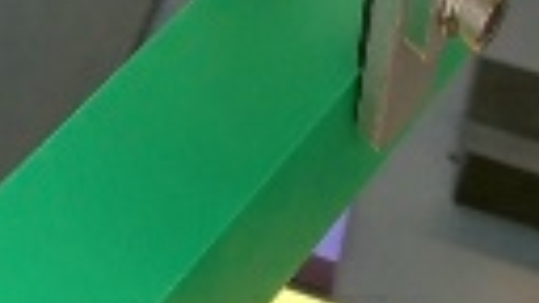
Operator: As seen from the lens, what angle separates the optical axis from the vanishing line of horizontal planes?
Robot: 53 degrees
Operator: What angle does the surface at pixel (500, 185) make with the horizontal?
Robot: 90 degrees
